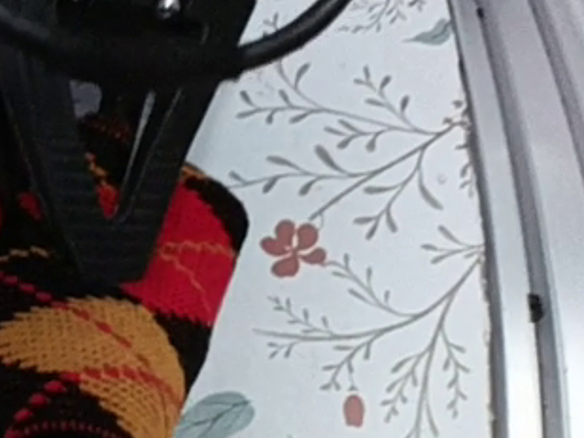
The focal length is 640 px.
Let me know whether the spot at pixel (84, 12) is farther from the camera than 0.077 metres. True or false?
True
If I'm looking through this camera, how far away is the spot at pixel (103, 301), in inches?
4.7 inches
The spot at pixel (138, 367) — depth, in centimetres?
11.4 centimetres
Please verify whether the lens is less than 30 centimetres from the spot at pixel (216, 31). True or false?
True
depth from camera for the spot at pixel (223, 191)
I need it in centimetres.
15.4 centimetres
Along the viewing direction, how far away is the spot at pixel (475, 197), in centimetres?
20.1 centimetres
